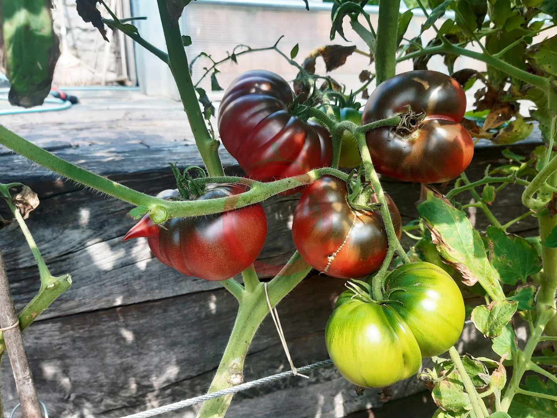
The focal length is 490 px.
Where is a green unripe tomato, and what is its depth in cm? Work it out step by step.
Pixel: (427, 305)
Edges: (405, 264), (449, 346)
Size in the image = sqrt((449 - 405)**2 + (346 - 264)**2) = 93 px
True size ~ 6.0 cm
Distance = focal length * true size / size in the image = 490 * 6.0 / 93 = 31.6 cm
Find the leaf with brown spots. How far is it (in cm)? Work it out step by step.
Pixel: (460, 245)
Edges: (426, 199), (500, 299)
Size in the image = sqrt((500 - 426)**2 + (299 - 199)**2) = 124 px
True size ~ 10.1 cm
Distance = focal length * true size / size in the image = 490 * 10.1 / 124 = 39.9 cm
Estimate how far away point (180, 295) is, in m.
0.518
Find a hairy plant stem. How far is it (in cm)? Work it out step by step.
Pixel: (384, 214)
Edges: (362, 132), (382, 298)
Size in the image = sqrt((382 - 362)**2 + (298 - 132)**2) = 167 px
True size ~ 11.0 cm
Distance = focal length * true size / size in the image = 490 * 11.0 / 167 = 32.3 cm
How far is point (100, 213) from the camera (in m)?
0.470
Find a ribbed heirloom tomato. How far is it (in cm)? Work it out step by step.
Pixel: (207, 238)
Edges: (125, 240), (266, 233)
Size in the image = sqrt((266 - 125)**2 + (240 - 233)**2) = 141 px
True size ~ 9.5 cm
Distance = focal length * true size / size in the image = 490 * 9.5 / 141 = 33.0 cm
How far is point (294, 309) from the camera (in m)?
0.565
